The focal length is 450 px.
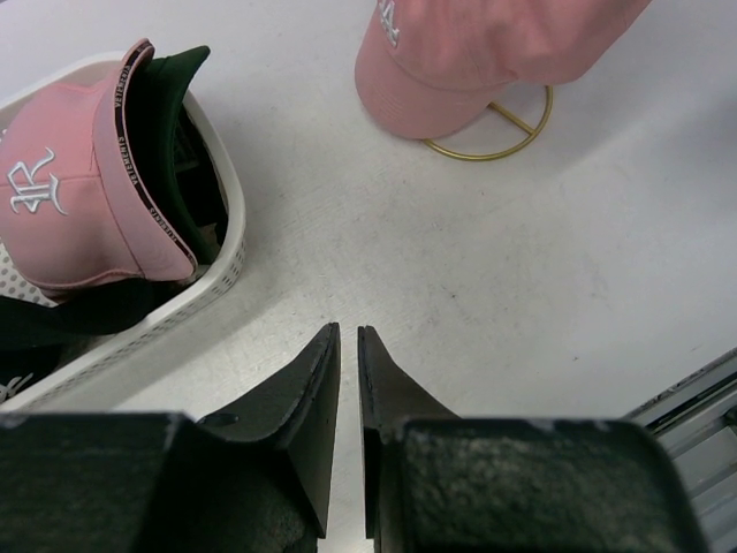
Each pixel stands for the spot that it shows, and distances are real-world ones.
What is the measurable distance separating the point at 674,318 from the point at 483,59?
0.269 meters

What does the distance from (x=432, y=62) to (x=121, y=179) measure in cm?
21.3

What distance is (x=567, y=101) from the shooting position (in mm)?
430

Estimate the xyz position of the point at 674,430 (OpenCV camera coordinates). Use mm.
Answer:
(247, 119, 358)

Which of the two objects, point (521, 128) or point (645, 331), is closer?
point (645, 331)

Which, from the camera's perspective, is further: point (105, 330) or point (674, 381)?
point (674, 381)

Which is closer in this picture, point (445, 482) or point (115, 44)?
point (445, 482)

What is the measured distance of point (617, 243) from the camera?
1.297ft

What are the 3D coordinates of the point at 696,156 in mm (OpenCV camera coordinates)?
(301, -114, 408)

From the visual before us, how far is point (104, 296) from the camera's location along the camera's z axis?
35.0 cm

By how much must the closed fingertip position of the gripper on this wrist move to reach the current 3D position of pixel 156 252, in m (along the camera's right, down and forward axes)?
(-0.139, -0.037, 0.160)

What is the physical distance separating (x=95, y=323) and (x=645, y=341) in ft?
1.377

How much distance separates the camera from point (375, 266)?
1.337 feet

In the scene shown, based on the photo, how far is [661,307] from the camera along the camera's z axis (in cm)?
38.0

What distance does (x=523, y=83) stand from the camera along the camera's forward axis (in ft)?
1.437

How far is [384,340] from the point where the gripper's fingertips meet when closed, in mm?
246

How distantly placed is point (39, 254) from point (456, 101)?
0.326 meters

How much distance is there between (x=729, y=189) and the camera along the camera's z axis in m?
0.399

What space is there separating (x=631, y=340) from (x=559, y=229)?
4.37 inches

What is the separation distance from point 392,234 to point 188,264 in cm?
18.6

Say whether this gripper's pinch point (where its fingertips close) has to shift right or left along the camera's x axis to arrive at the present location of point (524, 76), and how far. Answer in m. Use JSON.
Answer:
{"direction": "right", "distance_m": 0.108}

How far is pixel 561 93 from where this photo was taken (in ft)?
1.420

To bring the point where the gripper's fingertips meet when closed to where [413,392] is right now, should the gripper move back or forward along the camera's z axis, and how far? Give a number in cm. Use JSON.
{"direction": "back", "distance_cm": 5.9}

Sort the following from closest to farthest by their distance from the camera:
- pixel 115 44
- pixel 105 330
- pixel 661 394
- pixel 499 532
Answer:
pixel 499 532, pixel 105 330, pixel 661 394, pixel 115 44

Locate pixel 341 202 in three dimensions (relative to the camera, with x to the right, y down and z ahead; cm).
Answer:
(-2.3, -7.4, 42.5)

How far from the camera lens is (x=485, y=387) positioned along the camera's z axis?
37.6 centimetres

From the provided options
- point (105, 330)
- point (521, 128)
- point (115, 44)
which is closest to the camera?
point (105, 330)
